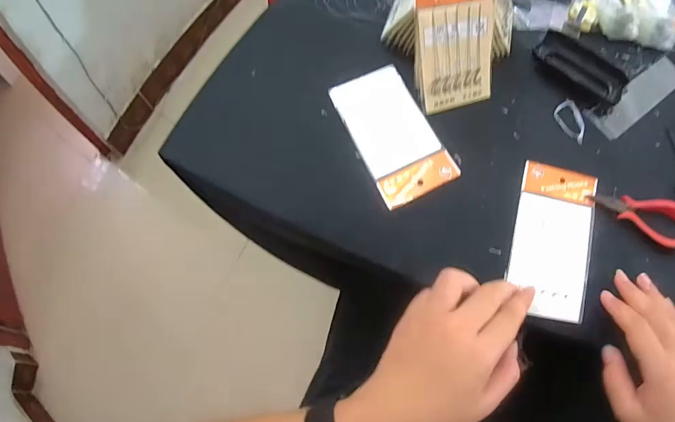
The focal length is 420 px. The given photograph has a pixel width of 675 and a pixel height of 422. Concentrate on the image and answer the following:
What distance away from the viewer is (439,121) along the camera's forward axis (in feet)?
1.28

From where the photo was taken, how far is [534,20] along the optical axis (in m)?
0.42

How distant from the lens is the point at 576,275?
319mm

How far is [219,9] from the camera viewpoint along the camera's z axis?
1295mm

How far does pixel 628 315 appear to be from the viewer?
260mm

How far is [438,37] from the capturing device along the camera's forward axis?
33.5 centimetres

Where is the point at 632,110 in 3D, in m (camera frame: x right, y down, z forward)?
(0.313, -0.110, 0.360)

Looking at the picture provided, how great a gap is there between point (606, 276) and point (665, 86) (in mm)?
262

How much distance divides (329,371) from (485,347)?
312 mm

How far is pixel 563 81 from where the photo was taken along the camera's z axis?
382 millimetres

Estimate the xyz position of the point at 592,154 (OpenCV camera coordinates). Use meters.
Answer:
(0.249, -0.055, 0.355)

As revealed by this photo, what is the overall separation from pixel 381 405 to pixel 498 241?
173 mm

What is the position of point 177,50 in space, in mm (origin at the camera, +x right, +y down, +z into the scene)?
(-559, -495, 1238)

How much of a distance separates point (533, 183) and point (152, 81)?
4.024 feet

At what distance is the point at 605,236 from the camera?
32.4 centimetres

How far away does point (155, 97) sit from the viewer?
122.9 cm
